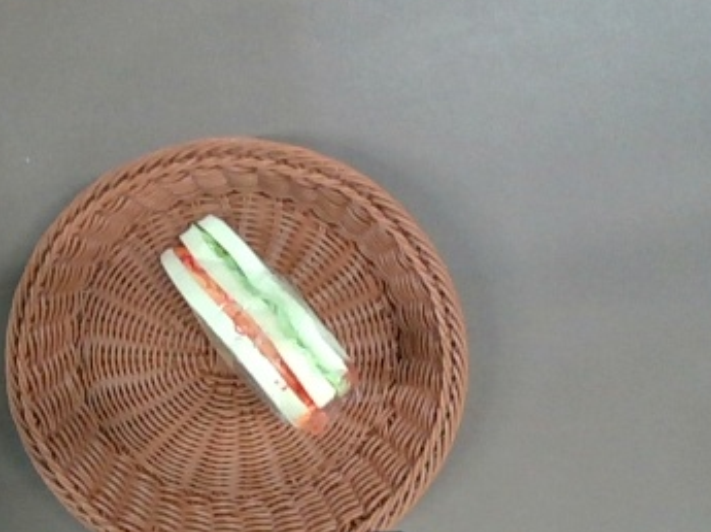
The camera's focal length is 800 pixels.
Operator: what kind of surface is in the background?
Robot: It's a plain grey surface.
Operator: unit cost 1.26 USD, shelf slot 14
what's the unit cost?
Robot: 1.26 USD
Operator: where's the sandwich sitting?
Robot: The sandwich is in the brown woven basket.
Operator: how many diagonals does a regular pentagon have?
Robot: A regular pentagon has five diagonals.
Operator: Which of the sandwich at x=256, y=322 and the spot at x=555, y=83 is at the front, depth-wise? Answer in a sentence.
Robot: Comparing how far the sandwich at x=256, y=322 and the spot at x=555, y=83 are from the camera, the nearer is the sandwich at x=256, y=322.
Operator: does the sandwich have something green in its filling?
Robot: Yes, it does.
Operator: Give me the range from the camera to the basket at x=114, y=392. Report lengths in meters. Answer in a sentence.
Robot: The distance from the camera to the basket at x=114, y=392 is 0.537 m.
